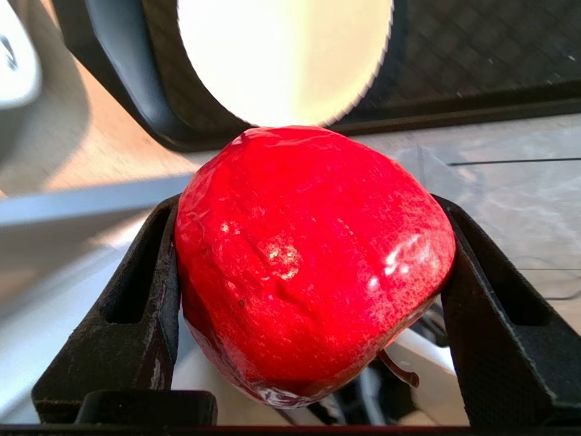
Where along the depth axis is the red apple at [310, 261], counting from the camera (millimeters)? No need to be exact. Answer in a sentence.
From the lens, the red apple at [310, 261] is about 82 mm away.
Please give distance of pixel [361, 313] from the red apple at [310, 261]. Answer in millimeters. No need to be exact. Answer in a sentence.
Going straight from pixel [361, 313] to the red apple at [310, 261] covers 15 mm.
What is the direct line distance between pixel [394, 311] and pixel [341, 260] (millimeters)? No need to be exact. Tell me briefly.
The straight-line distance between pixel [394, 311] and pixel [341, 260] is 16 mm.
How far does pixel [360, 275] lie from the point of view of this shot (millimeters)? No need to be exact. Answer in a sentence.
The distance between the camera and pixel [360, 275] comes out to 83 mm.
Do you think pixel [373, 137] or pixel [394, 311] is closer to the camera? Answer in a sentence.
The nearer to the camera, of pixel [373, 137] and pixel [394, 311], is pixel [394, 311].
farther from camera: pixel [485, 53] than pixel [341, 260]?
Yep
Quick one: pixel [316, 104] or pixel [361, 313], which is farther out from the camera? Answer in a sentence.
When pixel [361, 313] and pixel [316, 104] are compared by camera distance, the farther is pixel [316, 104].
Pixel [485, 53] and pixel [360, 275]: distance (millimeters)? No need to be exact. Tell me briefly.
The Euclidean distance from pixel [485, 53] to pixel [360, 275] measures 128 mm.
